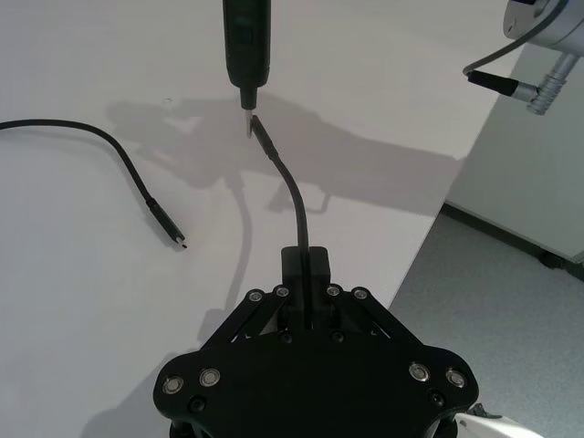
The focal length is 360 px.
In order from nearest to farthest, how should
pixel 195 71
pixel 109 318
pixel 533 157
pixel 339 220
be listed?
1. pixel 109 318
2. pixel 339 220
3. pixel 195 71
4. pixel 533 157

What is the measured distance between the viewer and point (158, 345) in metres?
0.205

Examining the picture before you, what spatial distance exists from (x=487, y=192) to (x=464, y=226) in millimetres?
206

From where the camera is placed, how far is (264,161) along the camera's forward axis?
29.9 centimetres

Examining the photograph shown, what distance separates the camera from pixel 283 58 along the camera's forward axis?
15.04 inches

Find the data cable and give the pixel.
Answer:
(295, 196)

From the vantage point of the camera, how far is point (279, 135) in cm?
31.2

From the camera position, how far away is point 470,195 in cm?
96.0

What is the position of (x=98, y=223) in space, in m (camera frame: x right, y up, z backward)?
(-0.130, -0.002, -0.241)

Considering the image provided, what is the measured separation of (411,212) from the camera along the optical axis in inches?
11.15

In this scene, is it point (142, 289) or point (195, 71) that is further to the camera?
point (195, 71)

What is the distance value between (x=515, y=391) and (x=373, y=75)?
0.840 m

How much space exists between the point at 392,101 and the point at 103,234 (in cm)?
29.1

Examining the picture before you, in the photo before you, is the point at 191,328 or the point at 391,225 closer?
the point at 191,328

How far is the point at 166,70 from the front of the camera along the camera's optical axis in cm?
34.4

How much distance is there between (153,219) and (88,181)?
58 mm

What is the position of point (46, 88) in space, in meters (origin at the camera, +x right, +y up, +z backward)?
(-0.208, 0.112, -0.303)

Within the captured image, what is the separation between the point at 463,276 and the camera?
0.992 m
